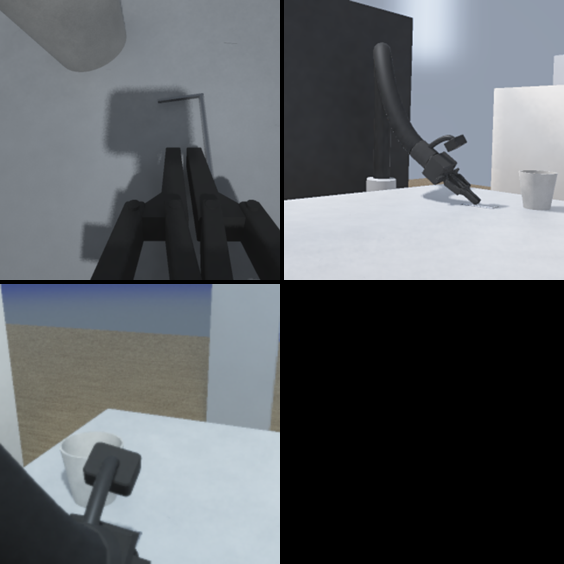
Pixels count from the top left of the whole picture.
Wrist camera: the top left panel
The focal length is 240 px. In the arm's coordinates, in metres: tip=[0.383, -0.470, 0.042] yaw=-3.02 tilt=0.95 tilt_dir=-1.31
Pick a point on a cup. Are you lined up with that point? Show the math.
Cup: at (58, 9)
Going straight down, the gripper lands at: (184, 161)
Gap right in the image ≈ -0.061 m
Gap up in the image ≈ 0.076 m
Image right, in the arm's axes = (cos(yaw), sin(yaw)) = (cos(-3.02), sin(-3.02)) = (-0.993, -0.121)
Image up, in the arm's axes = (-sin(yaw), cos(yaw)) = (0.121, -0.993)
Move = gap right · image right + gap up · image up = -0.061 · (-0.993, -0.121) + 0.076 · (0.121, -0.993) = (0.070, -0.068) m
New position = tip + move = (0.383, -0.470) + (0.070, -0.068) = (0.453, -0.538) m
Distance to move = √(0.070² + (-0.068)²) = 0.098 m
Lined up (within 0.02 m)? 0.098 ≥ 0.02, so no
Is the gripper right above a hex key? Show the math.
Hex key: at (203, 121)
Going straight down, the gripper lands at: (184, 161)
Gap right in the image ≈ 0.013 m
Gap up in the image ≈ 0.024 m
Image right, in the arm's axes = (cos(yaw), sin(yaw)) = (cos(-3.02), sin(-3.02)) = (-0.993, -0.121)
Image up, in the arm's axes = (-sin(yaw), cos(yaw)) = (0.121, -0.993)
Move = gap right · image right + gap up · image up = 0.013 · (-0.993, -0.121) + 0.024 · (0.121, -0.993) = (-0.010, -0.025) m
New position = tip + move = (0.383, -0.470) + (-0.010, -0.025) = (0.373, -0.495) m
Distance to move = √((-0.010)² + (-0.025)²) = 0.027 m
Lined up (within 0.02 m)? 0.027 ≥ 0.02, so no
